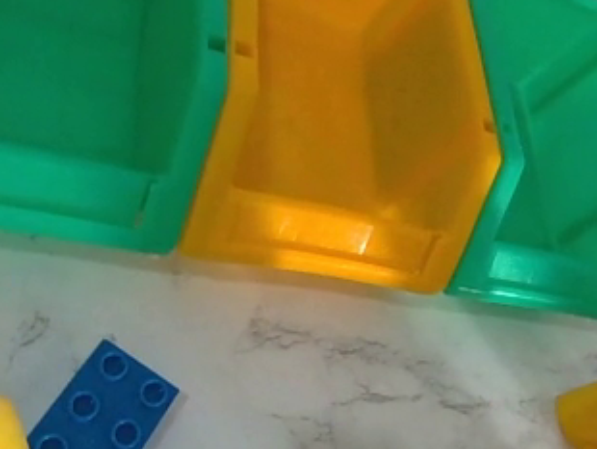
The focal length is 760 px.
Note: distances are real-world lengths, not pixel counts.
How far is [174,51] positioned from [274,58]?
0.325ft

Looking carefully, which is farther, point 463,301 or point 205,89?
point 463,301

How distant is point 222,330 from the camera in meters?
0.31

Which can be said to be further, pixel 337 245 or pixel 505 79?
pixel 505 79

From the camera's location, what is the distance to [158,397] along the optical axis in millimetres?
263

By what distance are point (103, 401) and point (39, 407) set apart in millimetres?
26

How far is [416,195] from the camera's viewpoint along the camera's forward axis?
34.5 centimetres

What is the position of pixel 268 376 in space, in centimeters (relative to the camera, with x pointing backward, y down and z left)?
(-30.7, 6.1, 1.1)

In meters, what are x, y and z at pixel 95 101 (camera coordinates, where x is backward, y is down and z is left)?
(-0.323, -0.051, 0.083)

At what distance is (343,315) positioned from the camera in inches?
13.27

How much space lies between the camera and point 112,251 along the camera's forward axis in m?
0.30

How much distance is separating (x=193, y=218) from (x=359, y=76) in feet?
0.54

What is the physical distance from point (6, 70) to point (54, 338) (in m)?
0.11

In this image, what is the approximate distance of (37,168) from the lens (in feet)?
0.84

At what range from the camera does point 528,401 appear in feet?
1.20

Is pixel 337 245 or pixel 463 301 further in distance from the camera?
pixel 463 301

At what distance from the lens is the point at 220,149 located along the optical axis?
26.7 cm
